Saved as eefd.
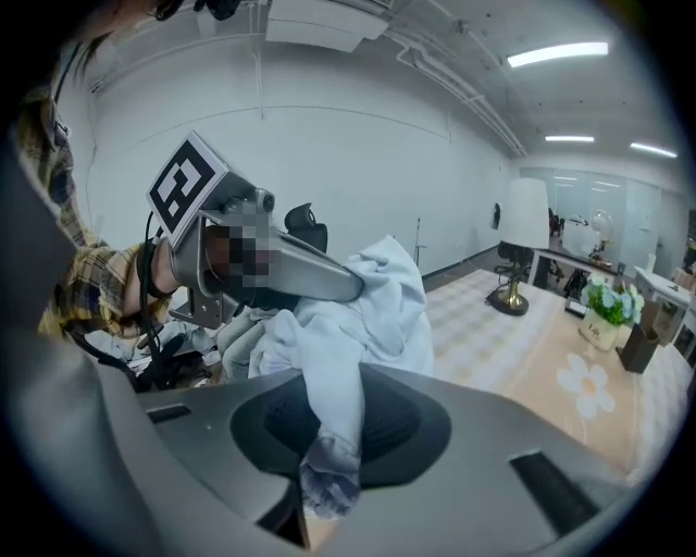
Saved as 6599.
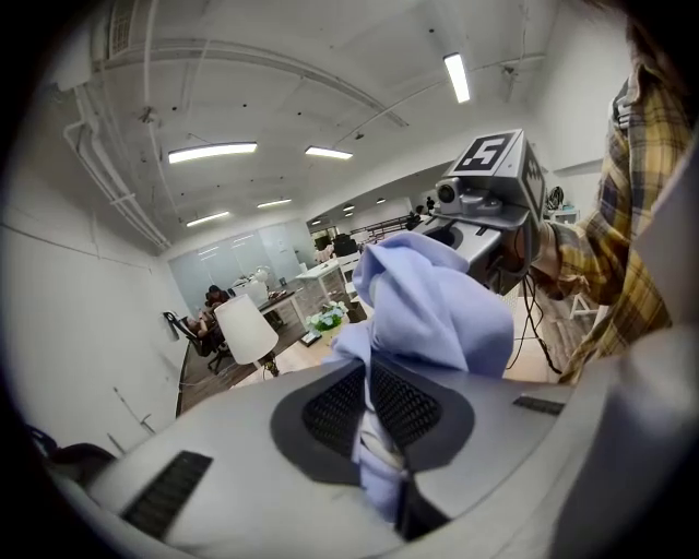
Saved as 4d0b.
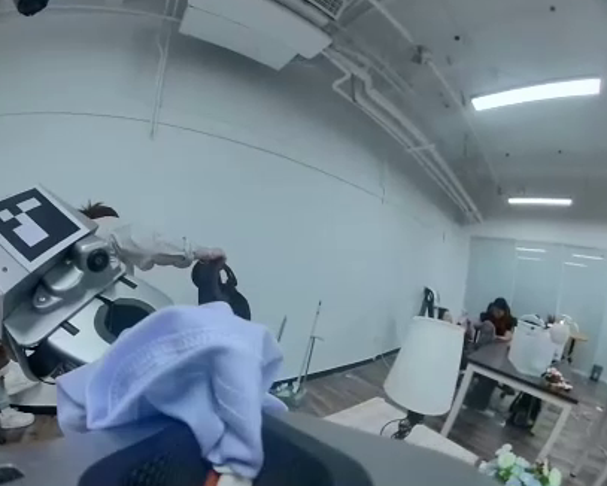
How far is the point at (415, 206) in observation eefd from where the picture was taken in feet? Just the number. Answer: 5.9
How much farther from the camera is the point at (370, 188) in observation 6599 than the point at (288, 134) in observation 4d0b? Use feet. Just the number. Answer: 8.1
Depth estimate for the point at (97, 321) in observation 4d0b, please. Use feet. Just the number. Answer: 0.3
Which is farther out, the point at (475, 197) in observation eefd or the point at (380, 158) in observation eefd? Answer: point at (475, 197) in observation eefd
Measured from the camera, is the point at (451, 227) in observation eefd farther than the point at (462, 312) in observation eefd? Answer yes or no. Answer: yes
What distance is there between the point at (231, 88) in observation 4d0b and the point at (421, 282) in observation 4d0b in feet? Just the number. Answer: 12.0
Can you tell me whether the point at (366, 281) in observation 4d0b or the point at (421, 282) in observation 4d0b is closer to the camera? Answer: point at (366, 281) in observation 4d0b
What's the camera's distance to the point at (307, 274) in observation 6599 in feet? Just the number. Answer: 8.0
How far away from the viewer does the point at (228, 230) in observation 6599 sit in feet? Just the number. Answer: 14.1
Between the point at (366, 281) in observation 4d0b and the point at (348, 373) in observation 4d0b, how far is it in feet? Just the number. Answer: 3.5
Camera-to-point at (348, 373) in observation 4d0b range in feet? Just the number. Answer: 7.8
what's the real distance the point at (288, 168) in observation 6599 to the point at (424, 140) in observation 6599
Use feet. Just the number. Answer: 12.4
